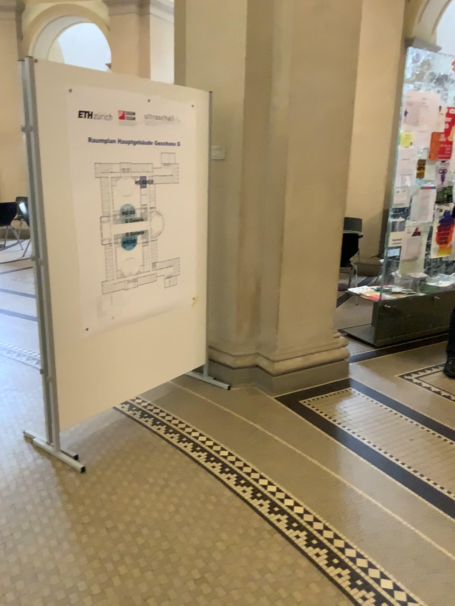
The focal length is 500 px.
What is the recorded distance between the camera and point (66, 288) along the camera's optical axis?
251cm

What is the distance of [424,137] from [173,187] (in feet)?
7.61

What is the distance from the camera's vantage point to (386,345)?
4.38m

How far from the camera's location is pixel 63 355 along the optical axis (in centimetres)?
257

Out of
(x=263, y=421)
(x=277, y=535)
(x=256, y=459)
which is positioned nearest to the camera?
(x=277, y=535)

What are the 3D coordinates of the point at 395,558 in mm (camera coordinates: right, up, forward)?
(671, -1033, 2020)

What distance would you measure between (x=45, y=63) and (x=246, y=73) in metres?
1.33

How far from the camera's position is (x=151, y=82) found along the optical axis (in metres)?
2.74

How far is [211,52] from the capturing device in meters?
3.24

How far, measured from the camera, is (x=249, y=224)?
335 centimetres

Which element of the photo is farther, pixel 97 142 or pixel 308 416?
pixel 308 416

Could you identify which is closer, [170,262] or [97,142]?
[97,142]

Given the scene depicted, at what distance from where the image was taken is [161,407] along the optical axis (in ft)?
10.6

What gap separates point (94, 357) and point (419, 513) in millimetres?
1789

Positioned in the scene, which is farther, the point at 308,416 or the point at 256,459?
the point at 308,416

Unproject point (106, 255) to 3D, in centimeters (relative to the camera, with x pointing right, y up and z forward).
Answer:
(-65, 24, 268)

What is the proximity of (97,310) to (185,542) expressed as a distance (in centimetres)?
125

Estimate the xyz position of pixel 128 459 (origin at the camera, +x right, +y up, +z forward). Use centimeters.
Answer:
(-53, -83, 264)

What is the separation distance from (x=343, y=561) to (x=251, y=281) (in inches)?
74.1

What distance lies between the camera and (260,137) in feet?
10.5

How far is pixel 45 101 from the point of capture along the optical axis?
7.33ft

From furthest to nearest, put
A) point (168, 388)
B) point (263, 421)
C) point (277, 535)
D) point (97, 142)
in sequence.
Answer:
point (168, 388) > point (263, 421) > point (97, 142) > point (277, 535)

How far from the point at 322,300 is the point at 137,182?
5.15 feet
